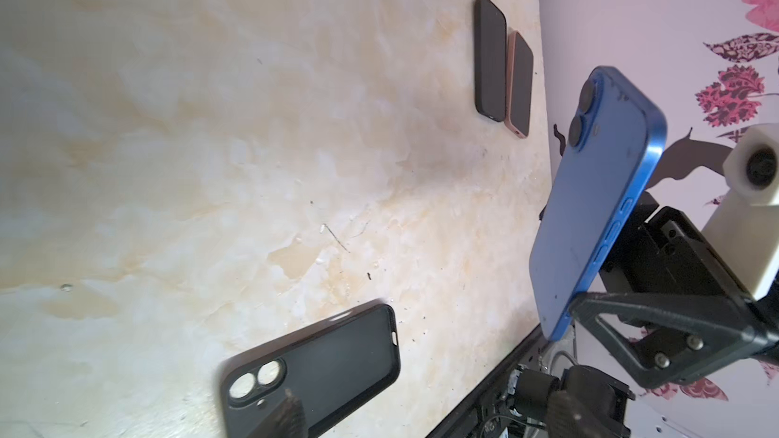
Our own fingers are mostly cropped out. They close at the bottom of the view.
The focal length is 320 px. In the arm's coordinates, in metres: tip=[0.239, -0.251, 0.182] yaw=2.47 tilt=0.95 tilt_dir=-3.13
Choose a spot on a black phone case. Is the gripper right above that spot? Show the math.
Black phone case: at (339, 366)
Spot straight below the gripper: (229, 333)
Error right in the picture ≈ 0.084 m
Error up in the picture ≈ -0.038 m
Picture right, in the arm's axes = (cos(yaw), sin(yaw)) = (cos(2.47), sin(2.47)) = (-0.783, 0.622)
Picture up, in the arm's axes = (-sin(yaw), cos(yaw)) = (-0.622, -0.783)
Move = error right × picture right + error up × picture up = 0.084 × (-0.783, 0.622) + (-0.038) × (-0.622, -0.783) = (-0.042, 0.082) m
Target = tip + move = (0.239, -0.251) + (-0.042, 0.082) = (0.197, -0.169) m
Length of the move = √((-0.042)² + 0.082²) = 0.092 m
Lined up (within 0.02 m)? 0.092 ≥ 0.02, so no
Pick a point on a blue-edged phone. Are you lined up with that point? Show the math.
Blue-edged phone: at (619, 128)
Spot straight below the gripper: (229, 333)
Error right in the picture ≈ 0.086 m
Error up in the picture ≈ 0.098 m
Picture right, in the arm's axes = (cos(yaw), sin(yaw)) = (cos(2.47), sin(2.47)) = (-0.783, 0.622)
Picture up, in the arm's axes = (-sin(yaw), cos(yaw)) = (-0.622, -0.783)
Move = error right × picture right + error up × picture up = 0.086 × (-0.783, 0.622) + 0.098 × (-0.622, -0.783) = (-0.128, -0.023) m
Target = tip + move = (0.239, -0.251) + (-0.128, -0.023) = (0.111, -0.274) m
Length of the move = √((-0.128)² + (-0.023)²) = 0.130 m
Lined up (within 0.02 m)? 0.130 ≥ 0.02, so no
